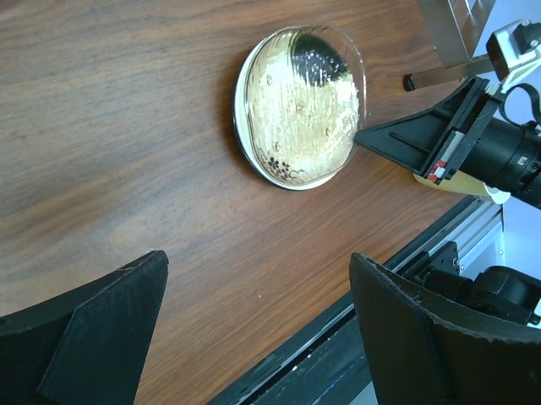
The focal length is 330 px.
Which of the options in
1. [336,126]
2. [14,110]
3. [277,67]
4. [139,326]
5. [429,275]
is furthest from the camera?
[429,275]

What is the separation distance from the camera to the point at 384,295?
0.339 ft

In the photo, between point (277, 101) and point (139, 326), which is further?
point (277, 101)

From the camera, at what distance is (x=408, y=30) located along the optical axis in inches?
17.44

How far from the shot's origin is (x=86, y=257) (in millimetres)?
248

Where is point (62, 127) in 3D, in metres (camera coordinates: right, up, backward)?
(-0.150, 0.055, -0.230)

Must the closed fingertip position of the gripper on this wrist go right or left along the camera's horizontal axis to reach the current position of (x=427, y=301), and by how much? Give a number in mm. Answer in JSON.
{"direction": "right", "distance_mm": 49}

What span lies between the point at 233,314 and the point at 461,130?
27.8 centimetres

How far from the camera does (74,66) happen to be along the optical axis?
0.23 metres

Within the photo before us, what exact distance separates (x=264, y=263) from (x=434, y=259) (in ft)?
1.07

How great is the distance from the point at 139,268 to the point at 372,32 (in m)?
0.41

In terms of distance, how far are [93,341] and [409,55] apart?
1.624 feet

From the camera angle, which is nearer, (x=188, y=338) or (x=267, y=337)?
(x=188, y=338)

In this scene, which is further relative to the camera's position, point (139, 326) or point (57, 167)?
point (57, 167)

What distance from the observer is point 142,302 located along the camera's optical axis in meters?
0.12

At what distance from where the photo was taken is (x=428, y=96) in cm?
48.7

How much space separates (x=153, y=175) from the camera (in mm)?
270

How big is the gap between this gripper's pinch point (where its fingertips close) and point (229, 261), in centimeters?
17.8

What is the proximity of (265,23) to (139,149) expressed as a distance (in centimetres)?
17.2

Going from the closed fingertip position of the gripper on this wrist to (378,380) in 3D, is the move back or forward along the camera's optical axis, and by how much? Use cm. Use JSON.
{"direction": "back", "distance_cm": 3.8}

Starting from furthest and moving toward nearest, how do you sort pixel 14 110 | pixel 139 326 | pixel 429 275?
pixel 429 275 > pixel 14 110 > pixel 139 326

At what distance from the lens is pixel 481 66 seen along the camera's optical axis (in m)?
0.38

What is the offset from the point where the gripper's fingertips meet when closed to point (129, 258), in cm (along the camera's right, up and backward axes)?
(-11.0, -1.9, -11.8)

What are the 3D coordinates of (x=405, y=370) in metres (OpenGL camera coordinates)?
(0.035, -0.045, -0.088)

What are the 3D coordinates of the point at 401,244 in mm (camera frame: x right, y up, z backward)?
(185, -58, -486)

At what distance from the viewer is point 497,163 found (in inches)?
11.48

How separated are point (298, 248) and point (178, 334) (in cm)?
15.1
